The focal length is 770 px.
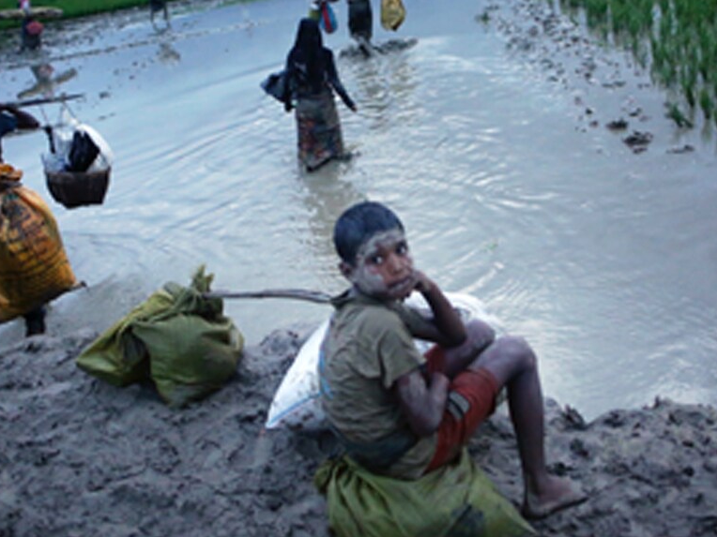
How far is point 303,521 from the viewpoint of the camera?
96.9 inches

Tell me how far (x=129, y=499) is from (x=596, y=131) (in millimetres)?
4982

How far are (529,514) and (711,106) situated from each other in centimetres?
472

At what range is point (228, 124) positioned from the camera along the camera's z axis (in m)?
8.40

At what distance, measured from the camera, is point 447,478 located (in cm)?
221

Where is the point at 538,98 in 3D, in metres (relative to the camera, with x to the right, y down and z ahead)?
(1.73, -1.64, 7.38)

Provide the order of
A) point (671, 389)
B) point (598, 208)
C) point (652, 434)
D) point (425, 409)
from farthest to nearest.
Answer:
point (598, 208) > point (671, 389) > point (652, 434) > point (425, 409)

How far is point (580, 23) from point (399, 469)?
31.6 feet

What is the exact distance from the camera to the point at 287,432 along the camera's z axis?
2.90 m

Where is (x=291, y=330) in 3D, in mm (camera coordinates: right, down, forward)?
(-335, 308, 3843)

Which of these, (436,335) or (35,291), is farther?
(35,291)

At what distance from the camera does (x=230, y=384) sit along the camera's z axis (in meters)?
3.30

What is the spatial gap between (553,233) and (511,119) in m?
2.44

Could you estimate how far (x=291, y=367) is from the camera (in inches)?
119

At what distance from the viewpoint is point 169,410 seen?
125 inches

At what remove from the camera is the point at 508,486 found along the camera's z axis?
253 cm

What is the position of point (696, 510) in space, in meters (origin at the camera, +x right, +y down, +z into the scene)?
(1.00, 0.71, 2.31)

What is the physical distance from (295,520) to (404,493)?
1.59 ft

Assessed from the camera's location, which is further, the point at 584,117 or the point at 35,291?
the point at 584,117

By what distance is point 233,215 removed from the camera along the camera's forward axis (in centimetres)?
610

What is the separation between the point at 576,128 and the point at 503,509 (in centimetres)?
491

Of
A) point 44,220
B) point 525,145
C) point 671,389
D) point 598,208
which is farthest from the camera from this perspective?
point 525,145

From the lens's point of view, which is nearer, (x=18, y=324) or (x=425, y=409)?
(x=425, y=409)
